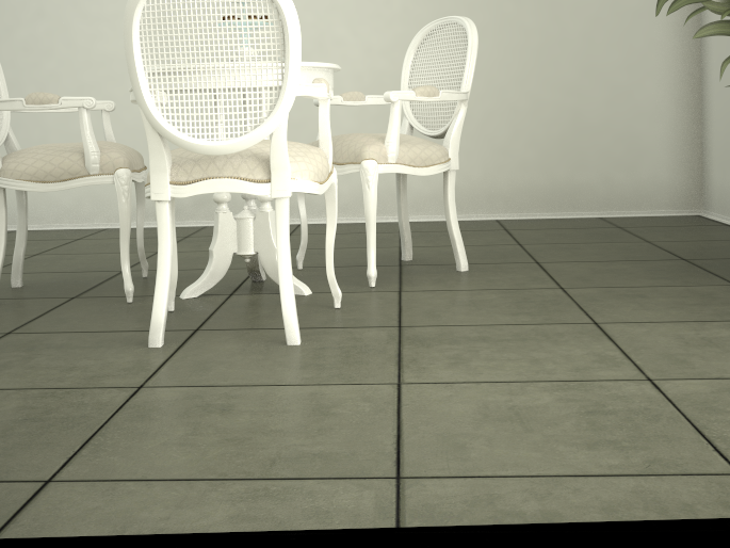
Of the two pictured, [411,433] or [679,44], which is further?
[679,44]

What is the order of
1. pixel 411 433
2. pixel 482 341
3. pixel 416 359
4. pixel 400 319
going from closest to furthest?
pixel 411 433, pixel 416 359, pixel 482 341, pixel 400 319

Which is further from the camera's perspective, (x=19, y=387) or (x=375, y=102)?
(x=375, y=102)

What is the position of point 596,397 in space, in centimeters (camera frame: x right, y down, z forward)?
(51, 27, 212)

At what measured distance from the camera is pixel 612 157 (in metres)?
5.69

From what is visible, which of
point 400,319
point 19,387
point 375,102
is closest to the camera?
point 19,387

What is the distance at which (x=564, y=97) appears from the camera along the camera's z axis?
18.5ft

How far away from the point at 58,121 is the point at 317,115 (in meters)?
1.62

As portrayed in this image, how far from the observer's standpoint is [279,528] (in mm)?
1502

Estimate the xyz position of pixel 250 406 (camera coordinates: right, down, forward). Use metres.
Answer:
(-0.25, 0.29, 2.12)

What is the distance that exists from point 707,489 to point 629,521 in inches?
7.1

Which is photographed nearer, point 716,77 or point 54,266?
point 54,266

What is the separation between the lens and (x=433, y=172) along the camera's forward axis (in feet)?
12.0

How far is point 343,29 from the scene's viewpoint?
562cm

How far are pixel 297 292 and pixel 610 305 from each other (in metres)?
1.09

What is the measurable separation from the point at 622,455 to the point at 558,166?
13.5 feet

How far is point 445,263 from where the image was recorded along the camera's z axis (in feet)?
13.3

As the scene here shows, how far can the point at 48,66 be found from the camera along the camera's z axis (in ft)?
18.8

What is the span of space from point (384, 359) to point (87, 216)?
12.7 ft

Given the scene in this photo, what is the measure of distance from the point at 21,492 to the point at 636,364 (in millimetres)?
1456

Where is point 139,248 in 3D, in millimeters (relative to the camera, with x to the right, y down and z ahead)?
(-926, -103, 3869)

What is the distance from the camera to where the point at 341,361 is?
2.48m

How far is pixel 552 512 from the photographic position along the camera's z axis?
1.53 meters
